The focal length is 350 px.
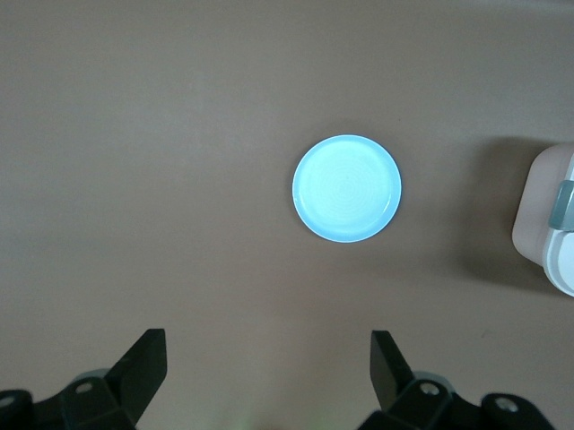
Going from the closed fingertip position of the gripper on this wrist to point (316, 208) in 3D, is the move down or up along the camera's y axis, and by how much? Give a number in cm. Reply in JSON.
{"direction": "up", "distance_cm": 8.1}

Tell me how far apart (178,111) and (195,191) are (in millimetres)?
146

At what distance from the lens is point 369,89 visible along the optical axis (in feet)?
1.932

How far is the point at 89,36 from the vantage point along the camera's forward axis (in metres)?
0.612

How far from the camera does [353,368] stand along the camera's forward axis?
670mm

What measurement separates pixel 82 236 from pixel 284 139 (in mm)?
436

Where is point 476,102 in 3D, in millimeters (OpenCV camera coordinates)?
(314, -195, 579)

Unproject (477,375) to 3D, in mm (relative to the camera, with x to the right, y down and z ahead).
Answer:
(356, 298, 652)

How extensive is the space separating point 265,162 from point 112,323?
449mm

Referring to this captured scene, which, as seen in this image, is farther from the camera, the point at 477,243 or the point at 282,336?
the point at 282,336

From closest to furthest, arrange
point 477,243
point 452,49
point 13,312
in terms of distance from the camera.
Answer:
point 452,49 < point 477,243 < point 13,312

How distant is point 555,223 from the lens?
452 millimetres

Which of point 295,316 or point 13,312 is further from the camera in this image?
point 13,312

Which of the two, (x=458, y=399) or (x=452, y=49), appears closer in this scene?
(x=458, y=399)

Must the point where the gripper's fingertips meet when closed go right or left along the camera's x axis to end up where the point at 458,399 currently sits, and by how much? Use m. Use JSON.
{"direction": "right", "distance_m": 0.063}

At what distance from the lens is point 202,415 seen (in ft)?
2.340

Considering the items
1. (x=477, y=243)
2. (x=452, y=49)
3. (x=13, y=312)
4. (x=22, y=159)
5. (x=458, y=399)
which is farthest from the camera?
(x=13, y=312)

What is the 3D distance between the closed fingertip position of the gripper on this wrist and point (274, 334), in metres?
0.533

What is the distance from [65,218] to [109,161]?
14.8 cm

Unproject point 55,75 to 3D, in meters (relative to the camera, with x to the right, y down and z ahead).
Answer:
(-0.428, -0.261, 0.628)

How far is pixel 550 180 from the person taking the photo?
50.6cm

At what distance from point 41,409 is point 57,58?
0.714 meters

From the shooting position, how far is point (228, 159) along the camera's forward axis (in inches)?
24.68

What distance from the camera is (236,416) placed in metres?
0.707

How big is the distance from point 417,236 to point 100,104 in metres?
0.623

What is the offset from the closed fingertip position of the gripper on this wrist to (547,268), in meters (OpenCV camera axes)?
(0.360, 0.005, 0.303)

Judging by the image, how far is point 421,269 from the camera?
2.065 feet
